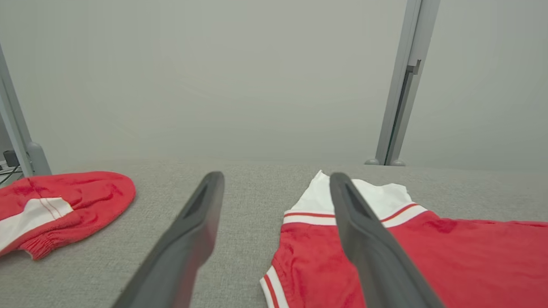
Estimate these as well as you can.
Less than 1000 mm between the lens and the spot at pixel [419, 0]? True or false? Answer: true
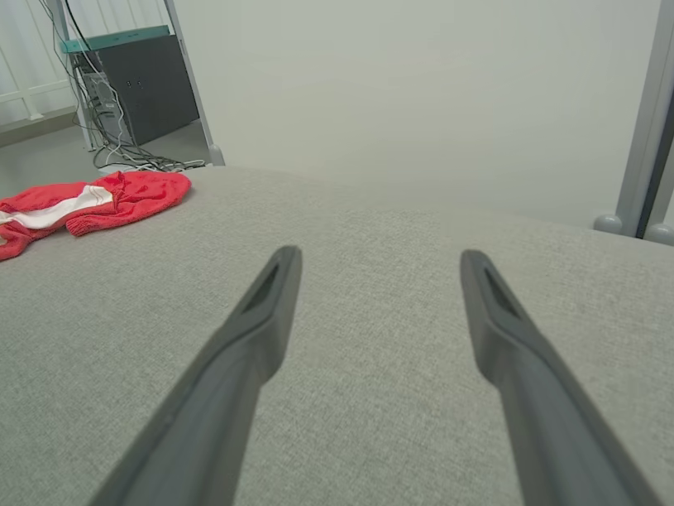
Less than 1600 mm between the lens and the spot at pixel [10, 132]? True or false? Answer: false
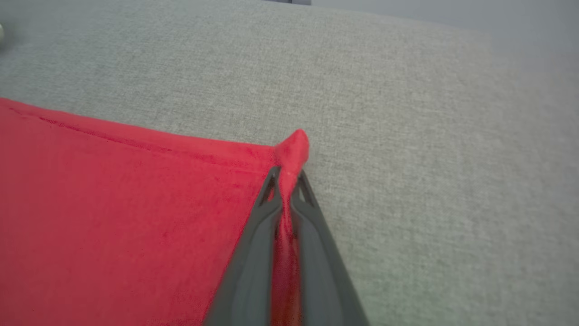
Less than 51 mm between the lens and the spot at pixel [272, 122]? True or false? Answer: false
